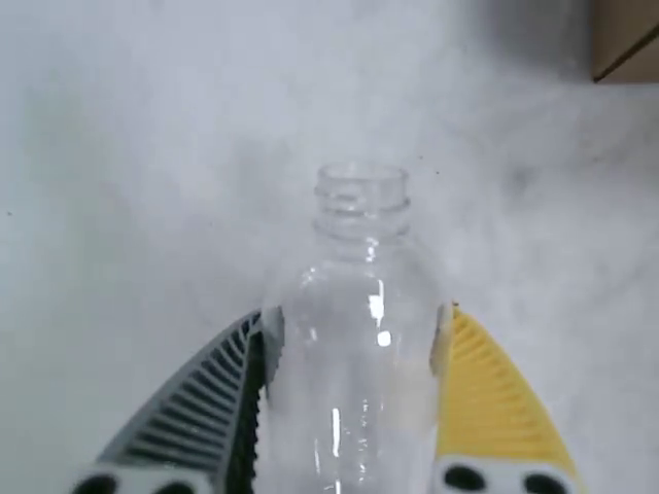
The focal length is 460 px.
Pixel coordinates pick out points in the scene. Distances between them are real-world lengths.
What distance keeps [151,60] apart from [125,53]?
1.1cm

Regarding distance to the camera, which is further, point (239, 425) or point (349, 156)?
point (349, 156)

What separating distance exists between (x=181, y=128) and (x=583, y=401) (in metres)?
0.167

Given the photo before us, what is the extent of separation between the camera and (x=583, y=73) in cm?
15.0

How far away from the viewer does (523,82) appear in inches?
6.04

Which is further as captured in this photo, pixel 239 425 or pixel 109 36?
pixel 109 36

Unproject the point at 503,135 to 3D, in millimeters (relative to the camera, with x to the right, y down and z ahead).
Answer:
(57, -37, 154)

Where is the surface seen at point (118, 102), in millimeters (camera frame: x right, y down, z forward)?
(-80, -55, 176)

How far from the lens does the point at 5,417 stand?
187 mm

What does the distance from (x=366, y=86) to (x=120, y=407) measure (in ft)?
0.490

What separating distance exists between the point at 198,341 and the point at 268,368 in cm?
4.7

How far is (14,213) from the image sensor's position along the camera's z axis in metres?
0.185

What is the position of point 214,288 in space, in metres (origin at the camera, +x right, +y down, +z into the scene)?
(-0.042, 0.015, 0.169)

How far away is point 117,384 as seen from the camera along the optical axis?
17.7 cm

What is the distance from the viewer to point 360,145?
0.530 ft

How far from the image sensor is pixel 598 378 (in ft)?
0.488

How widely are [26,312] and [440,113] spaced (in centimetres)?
17.6

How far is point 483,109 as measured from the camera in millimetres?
155

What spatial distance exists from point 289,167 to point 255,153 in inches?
0.51

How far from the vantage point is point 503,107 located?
0.154 meters
